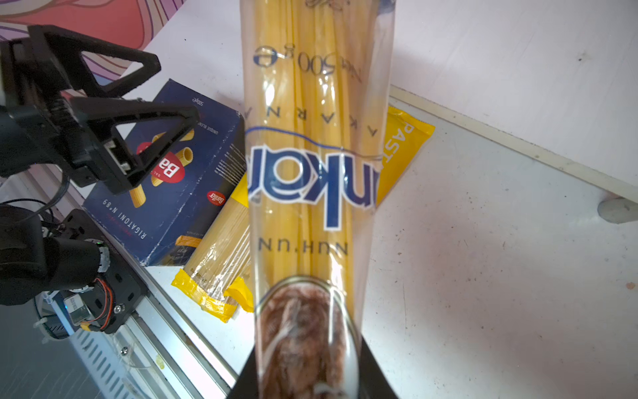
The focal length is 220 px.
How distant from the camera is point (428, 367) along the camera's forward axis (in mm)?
234

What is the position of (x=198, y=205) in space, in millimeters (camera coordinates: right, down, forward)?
(-129, 8, 269)

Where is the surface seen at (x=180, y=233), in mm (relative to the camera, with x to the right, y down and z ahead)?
(-148, 39, 264)

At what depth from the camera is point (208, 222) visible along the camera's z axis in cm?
29.5

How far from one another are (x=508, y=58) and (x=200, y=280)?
0.422 m

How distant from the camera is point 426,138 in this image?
0.946 feet

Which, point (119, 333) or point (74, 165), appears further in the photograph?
point (119, 333)

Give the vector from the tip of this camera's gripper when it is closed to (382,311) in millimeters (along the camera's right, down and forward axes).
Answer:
(88, 71, 161)

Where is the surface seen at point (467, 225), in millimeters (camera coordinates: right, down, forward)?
(190, 30, 263)

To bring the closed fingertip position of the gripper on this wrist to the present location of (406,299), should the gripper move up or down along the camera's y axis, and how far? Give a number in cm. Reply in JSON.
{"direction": "down", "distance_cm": 5.8}

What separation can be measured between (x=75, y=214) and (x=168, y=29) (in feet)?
1.234

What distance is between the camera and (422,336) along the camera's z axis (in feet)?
0.794

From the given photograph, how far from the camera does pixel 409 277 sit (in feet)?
0.851

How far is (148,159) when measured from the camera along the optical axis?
0.183 meters

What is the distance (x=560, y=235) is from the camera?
9.60 inches

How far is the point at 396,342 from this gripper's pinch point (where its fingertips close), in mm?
206

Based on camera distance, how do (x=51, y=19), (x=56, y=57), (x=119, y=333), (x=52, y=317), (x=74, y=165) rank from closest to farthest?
(x=74, y=165) → (x=56, y=57) → (x=119, y=333) → (x=52, y=317) → (x=51, y=19)

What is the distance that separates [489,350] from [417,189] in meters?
0.173

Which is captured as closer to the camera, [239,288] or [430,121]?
[239,288]

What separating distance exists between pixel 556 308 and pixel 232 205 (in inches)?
14.70

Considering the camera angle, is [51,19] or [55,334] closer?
[55,334]

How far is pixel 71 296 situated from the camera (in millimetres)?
325

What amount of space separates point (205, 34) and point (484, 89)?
476mm

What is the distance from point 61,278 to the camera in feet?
0.919

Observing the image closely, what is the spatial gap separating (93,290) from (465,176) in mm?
527

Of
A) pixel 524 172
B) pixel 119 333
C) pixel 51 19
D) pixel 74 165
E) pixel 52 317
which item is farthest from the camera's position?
pixel 51 19

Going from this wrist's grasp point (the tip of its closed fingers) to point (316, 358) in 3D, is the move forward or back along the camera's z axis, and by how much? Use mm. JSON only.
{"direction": "back", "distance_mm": 42}
